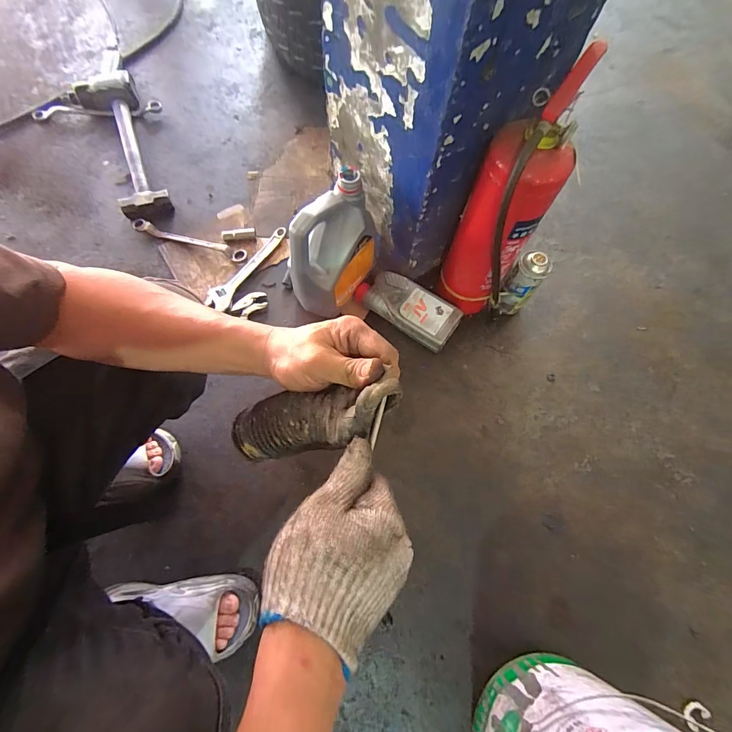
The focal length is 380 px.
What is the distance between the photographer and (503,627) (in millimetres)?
693

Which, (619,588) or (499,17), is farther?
(619,588)

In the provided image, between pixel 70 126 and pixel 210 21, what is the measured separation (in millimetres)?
581

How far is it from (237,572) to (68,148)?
1235 mm

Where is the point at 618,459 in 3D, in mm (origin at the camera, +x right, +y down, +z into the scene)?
(532, 197, 805)

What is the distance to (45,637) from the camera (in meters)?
0.345

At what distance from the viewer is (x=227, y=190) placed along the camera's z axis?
40.03 inches

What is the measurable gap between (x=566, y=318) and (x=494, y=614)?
25.98 inches

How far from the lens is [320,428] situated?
1.056 feet

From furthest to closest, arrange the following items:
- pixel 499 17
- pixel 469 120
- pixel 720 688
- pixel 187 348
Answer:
pixel 720 688
pixel 469 120
pixel 499 17
pixel 187 348

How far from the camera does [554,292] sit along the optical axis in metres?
0.940

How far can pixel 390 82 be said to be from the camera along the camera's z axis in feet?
1.836

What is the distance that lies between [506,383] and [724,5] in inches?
64.28

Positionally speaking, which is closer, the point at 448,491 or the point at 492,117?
the point at 492,117

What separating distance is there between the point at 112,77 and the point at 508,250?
124.1cm

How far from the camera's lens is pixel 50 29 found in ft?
4.182

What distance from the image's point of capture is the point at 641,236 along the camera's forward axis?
100.2 centimetres

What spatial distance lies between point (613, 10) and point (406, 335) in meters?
1.460

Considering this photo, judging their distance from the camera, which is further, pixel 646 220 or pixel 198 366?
pixel 646 220

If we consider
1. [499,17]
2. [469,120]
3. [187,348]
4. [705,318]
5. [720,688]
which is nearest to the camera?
[187,348]

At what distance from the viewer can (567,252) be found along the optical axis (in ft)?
3.220

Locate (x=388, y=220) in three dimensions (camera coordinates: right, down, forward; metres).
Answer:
(0.047, -0.305, 0.801)

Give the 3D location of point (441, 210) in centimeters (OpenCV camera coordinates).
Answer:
(14.0, -28.7, 70.4)
